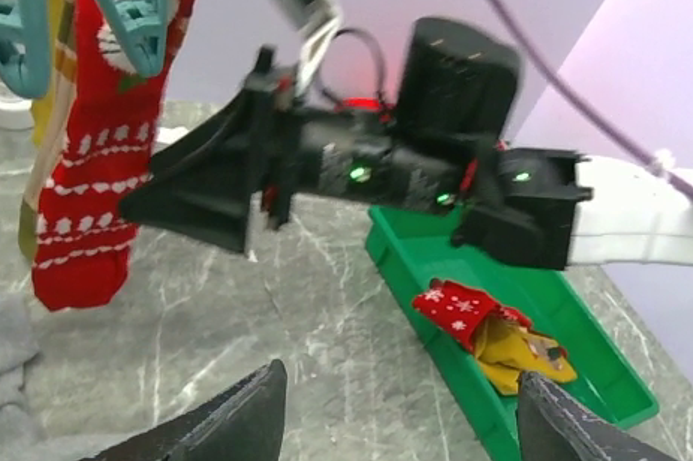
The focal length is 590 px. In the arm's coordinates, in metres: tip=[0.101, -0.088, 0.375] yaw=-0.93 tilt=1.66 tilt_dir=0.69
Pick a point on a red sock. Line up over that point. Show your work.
Red sock: pixel (89, 174)
Spot straight below the gripper: below the image
Error right in the image: about -0.150 m
Error up in the image: about 0.215 m
Image right, in the arm's axes = (cos(yaw), sin(yaw)) = (cos(-0.93), sin(-0.93)) = (0.598, -0.802)
Image up, in the arm's axes = (-sin(yaw), cos(yaw)) = (0.802, 0.598)
Move = error right * image right + error up * image up = -0.150 * (0.598, -0.802) + 0.215 * (0.802, 0.598) = (0.083, 0.249) m
Target = tip + move = (0.101, -0.088) + (0.083, 0.249) = (0.184, 0.161) m
Distance to move = sqrt(0.083^2 + 0.249^2) = 0.262 m
Already lined up (within 0.02 m)? 0.262 >= 0.02, so no
